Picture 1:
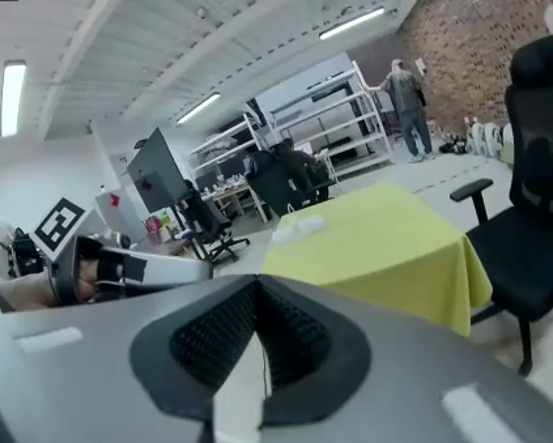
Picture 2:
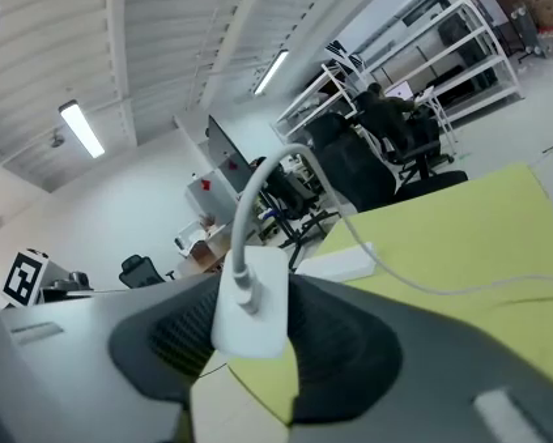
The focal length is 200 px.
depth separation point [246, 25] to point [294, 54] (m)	1.48
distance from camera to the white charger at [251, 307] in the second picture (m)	0.09
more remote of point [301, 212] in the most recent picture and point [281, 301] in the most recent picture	point [301, 212] in the most recent picture
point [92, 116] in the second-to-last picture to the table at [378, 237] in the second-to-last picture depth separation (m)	1.57
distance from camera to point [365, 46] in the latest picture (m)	2.29
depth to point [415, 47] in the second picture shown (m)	2.50
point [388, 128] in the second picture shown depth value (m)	1.61
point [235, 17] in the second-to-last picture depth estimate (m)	1.59
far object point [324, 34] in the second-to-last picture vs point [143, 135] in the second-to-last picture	point [143, 135] in the second-to-last picture
